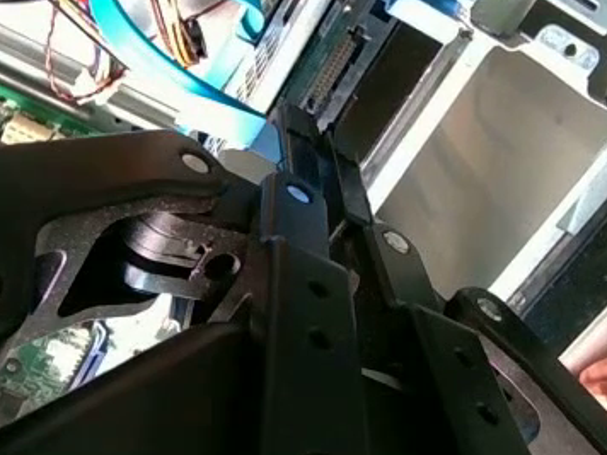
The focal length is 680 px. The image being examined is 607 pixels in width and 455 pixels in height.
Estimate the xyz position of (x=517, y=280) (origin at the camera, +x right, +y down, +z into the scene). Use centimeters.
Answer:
(5.7, 1.4, 18.4)

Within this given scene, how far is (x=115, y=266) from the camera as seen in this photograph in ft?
0.354

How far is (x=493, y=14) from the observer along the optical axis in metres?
0.162

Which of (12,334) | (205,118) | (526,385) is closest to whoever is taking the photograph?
(12,334)

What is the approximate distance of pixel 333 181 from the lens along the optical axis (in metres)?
0.144

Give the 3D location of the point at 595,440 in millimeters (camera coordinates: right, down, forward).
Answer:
(43, 31, 103)

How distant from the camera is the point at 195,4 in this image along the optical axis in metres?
0.288

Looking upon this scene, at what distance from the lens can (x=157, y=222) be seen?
0.106 metres

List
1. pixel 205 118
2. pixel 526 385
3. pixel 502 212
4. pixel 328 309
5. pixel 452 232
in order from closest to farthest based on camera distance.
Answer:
pixel 328 309 → pixel 526 385 → pixel 205 118 → pixel 502 212 → pixel 452 232

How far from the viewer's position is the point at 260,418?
70mm

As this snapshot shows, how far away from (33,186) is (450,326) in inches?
2.50

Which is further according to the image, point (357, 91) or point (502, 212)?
point (502, 212)

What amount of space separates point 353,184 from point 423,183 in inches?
6.42

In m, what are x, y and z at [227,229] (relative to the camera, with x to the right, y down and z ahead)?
(-0.013, 0.000, 0.112)

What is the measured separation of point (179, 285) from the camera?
11.3 cm

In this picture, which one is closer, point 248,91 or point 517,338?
point 517,338

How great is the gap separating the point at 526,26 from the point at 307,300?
0.105 metres

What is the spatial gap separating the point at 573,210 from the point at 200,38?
0.561 ft

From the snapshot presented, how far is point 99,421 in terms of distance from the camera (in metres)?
0.069

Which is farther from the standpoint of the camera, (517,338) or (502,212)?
(502,212)

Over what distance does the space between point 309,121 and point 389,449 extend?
0.287 feet

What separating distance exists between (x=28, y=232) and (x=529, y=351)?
0.085 m

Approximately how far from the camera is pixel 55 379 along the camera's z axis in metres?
0.384
